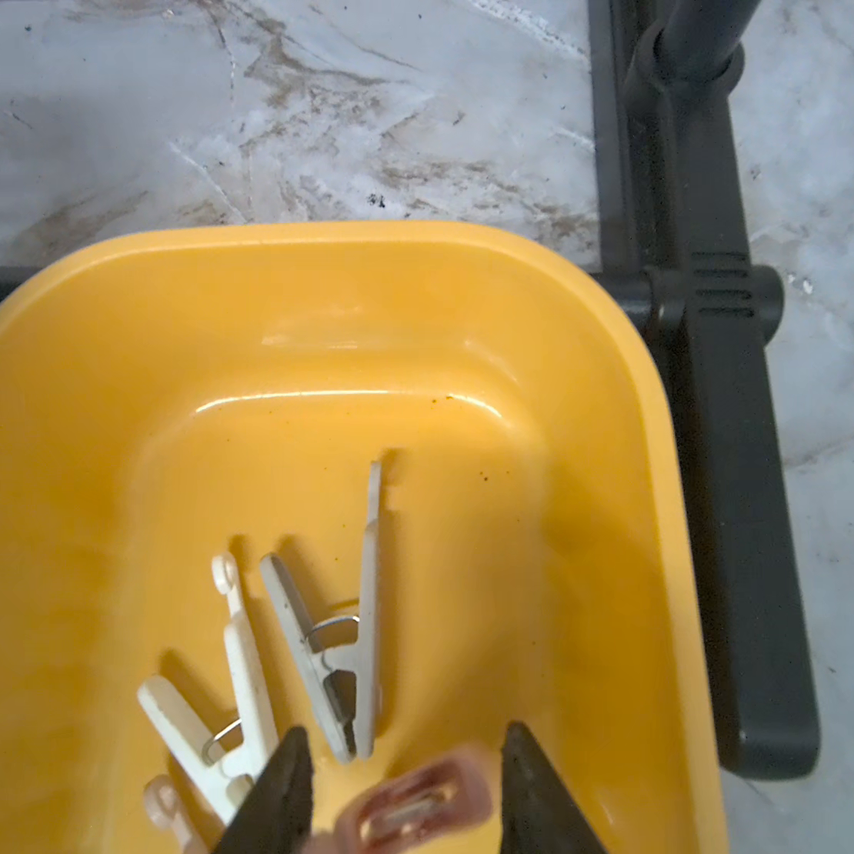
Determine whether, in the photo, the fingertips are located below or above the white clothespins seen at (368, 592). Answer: below
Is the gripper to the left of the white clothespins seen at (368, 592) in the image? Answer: no
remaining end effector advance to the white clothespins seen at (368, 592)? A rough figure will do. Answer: 2 inches
